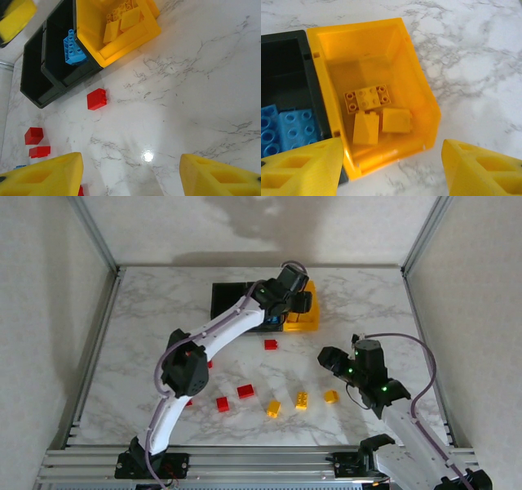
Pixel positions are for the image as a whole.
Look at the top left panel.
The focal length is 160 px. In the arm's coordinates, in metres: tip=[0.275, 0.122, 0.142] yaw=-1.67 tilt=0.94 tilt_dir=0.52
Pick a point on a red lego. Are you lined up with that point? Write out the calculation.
Red lego: at (97, 99)
Where the gripper would land, going straight down: (199, 154)
Offset right in the image ≈ -0.168 m
Offset up in the image ≈ 0.094 m
Image right, in the arm's axes = (cos(yaw), sin(yaw)) = (cos(-1.67), sin(-1.67)) = (-0.099, -0.995)
Image up, in the arm's axes = (-sin(yaw), cos(yaw)) = (0.995, -0.099)
Move = offset right × image right + offset up × image up = -0.168 × (-0.099, -0.995) + 0.094 × (0.995, -0.099) = (0.110, 0.158) m
Goal = tip + move = (0.275, 0.122) + (0.110, 0.158) = (0.385, 0.280) m
Distance to move = √(0.110² + 0.158²) = 0.193 m
Lined up (within 0.02 m)? 0.193 ≥ 0.02, so no
